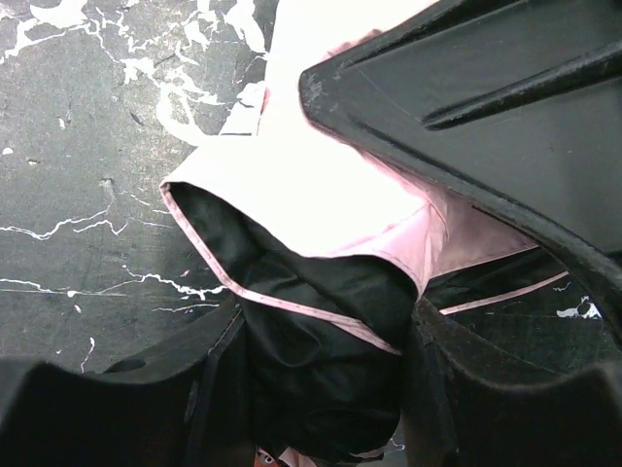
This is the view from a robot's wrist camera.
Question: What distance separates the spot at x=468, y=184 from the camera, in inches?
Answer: Looks like 4 inches.

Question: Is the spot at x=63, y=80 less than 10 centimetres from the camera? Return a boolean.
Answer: false

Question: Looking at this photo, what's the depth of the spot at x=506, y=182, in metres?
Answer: Its depth is about 0.09 metres.

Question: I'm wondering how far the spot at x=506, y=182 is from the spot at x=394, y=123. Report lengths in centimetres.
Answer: 3 centimetres

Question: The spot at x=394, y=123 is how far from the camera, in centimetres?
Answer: About 10 centimetres from the camera.

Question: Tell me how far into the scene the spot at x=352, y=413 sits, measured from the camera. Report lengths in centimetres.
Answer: I'd estimate 11 centimetres.

